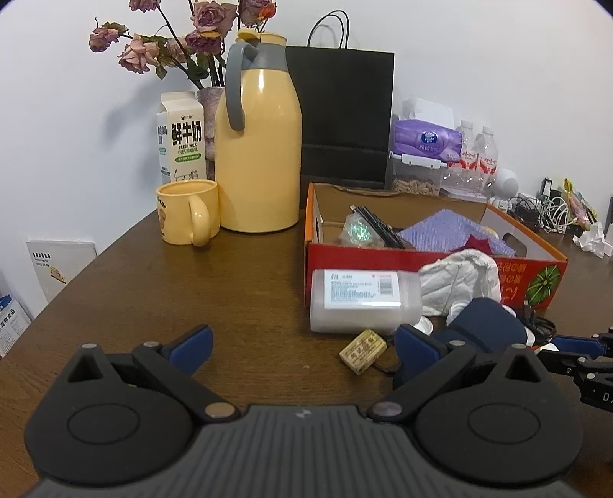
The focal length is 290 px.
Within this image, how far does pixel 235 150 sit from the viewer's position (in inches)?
14.80

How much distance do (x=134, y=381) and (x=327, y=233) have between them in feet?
1.248

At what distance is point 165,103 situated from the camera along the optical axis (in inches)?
16.16

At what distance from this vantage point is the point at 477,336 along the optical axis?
0.182 meters

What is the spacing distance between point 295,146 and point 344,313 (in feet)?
0.994

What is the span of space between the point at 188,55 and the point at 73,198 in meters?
0.585

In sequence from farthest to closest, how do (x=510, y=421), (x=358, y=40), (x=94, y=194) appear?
(x=94, y=194), (x=358, y=40), (x=510, y=421)

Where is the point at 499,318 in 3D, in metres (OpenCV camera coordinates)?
(0.169, 0.055, 0.201)

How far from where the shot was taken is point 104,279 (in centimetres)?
29.4

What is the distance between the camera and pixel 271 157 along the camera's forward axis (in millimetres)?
389

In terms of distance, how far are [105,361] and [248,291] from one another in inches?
8.89

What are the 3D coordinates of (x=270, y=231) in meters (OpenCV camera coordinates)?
(-0.053, -0.037, 0.438)

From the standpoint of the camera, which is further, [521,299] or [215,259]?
[215,259]

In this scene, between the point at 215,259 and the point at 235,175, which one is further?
the point at 235,175

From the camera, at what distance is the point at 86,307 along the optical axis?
0.245 meters

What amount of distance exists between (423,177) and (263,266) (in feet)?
1.201

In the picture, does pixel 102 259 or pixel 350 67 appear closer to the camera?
pixel 102 259

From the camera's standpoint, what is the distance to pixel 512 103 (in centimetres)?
52.8

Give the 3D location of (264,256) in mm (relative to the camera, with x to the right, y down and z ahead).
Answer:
(-51, 0, 368)

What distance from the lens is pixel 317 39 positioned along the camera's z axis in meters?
0.500

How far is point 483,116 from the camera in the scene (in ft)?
1.826

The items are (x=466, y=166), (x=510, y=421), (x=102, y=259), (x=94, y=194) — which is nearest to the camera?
(x=510, y=421)

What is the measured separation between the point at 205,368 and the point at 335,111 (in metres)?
0.475
